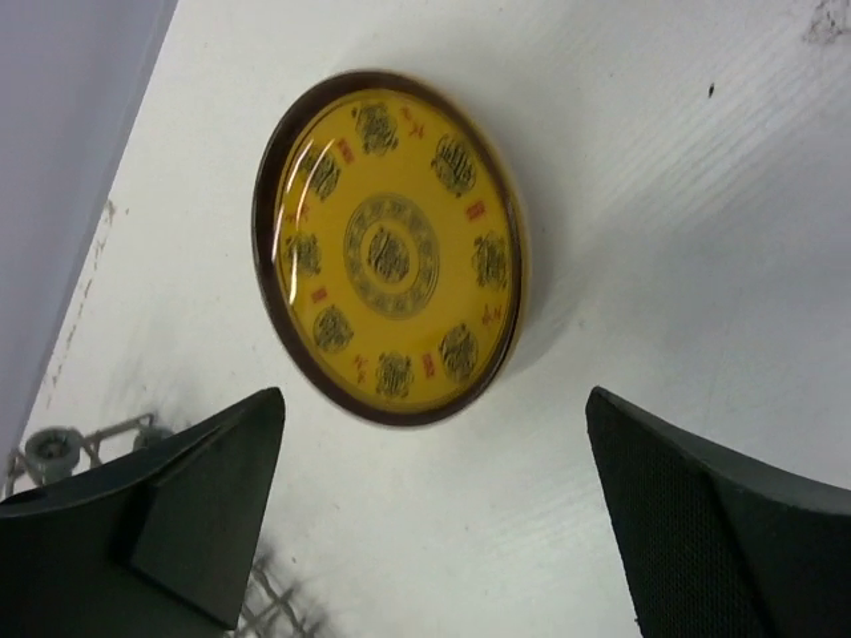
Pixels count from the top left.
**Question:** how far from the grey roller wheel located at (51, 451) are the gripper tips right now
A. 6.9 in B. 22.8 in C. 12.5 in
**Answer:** C

